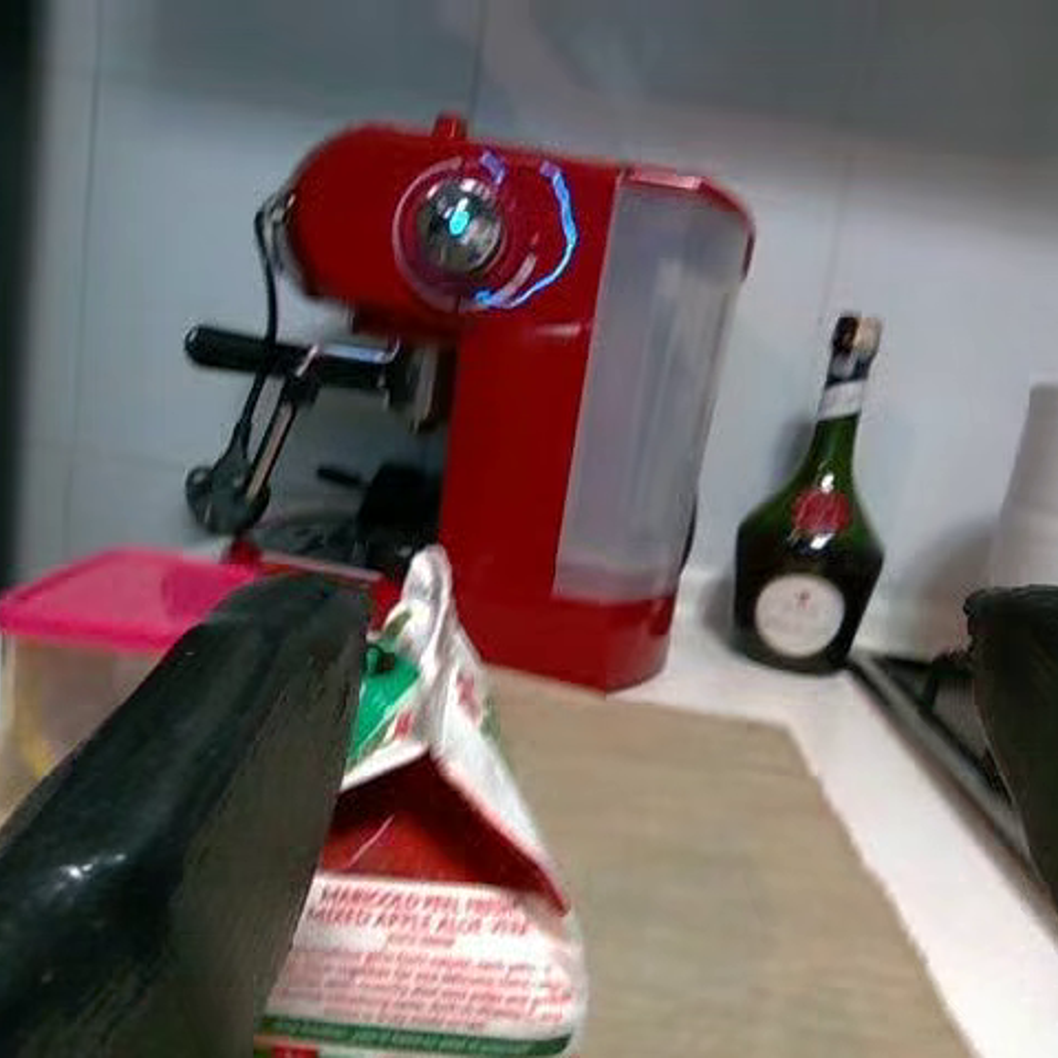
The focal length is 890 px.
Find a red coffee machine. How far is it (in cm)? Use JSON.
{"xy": [541, 298], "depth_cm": 45.6}
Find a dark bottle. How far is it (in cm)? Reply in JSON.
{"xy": [810, 556], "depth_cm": 57.7}
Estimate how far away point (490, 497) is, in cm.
47.3
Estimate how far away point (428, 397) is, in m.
0.545
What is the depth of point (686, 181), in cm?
45.2
